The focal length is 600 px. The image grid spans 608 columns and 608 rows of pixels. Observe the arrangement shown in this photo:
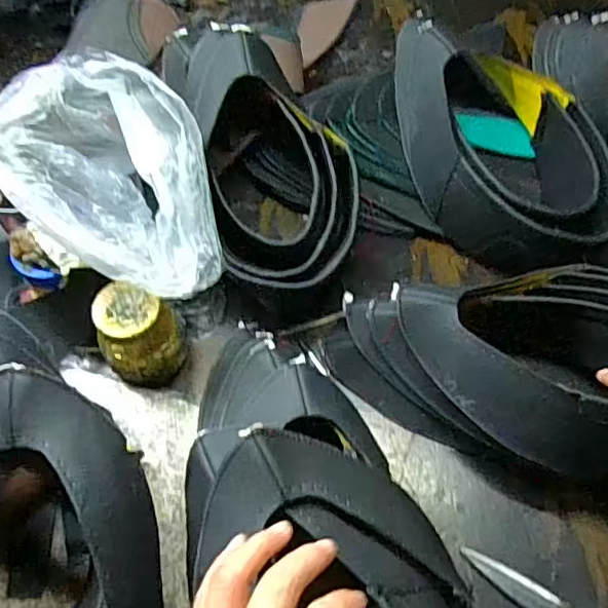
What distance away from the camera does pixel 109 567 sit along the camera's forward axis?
36.2 cm

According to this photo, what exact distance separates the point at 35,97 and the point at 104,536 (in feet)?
1.118

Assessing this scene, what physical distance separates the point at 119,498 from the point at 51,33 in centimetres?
67.0

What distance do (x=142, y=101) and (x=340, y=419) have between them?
307 millimetres

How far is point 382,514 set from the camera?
39.5cm

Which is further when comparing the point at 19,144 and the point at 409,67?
the point at 409,67

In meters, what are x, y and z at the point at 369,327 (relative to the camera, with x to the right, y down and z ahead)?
(0.056, 0.020, 0.512)

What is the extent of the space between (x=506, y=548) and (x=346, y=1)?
719mm

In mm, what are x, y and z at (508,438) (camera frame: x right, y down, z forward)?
(156, 102, 456)

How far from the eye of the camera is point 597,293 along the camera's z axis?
18.97 inches

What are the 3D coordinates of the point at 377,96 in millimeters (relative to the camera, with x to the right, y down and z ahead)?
(81, -228, 660)

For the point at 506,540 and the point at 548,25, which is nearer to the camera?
the point at 506,540

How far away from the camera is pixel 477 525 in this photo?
0.478m

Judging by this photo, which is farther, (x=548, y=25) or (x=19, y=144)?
(x=548, y=25)

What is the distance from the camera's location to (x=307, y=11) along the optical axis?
0.811 metres

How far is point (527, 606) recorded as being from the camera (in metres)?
0.439

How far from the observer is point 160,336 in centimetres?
50.7

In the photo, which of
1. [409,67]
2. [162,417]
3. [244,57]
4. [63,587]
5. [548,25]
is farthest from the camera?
[548,25]

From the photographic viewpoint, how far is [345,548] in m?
0.363

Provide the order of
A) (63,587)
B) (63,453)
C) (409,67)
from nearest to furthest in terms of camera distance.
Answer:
(63,453), (63,587), (409,67)

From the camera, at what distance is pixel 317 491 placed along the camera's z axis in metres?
0.383

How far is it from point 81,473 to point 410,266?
36.9 centimetres

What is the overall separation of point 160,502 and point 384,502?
18.3 centimetres
